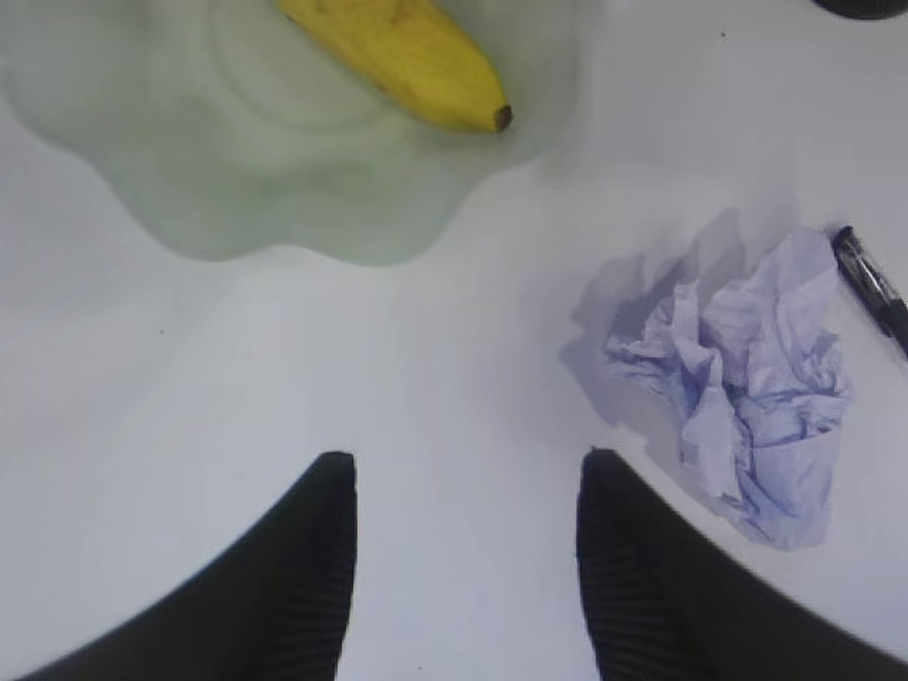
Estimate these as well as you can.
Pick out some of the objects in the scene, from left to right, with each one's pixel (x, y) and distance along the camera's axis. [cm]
- green glass bowl: [226, 131]; 29.2 cm
- yellow banana: [412, 50]; 25.3 cm
- crumpled paper: [761, 393]; 26.2 cm
- black pen: [861, 271]; 30.0 cm

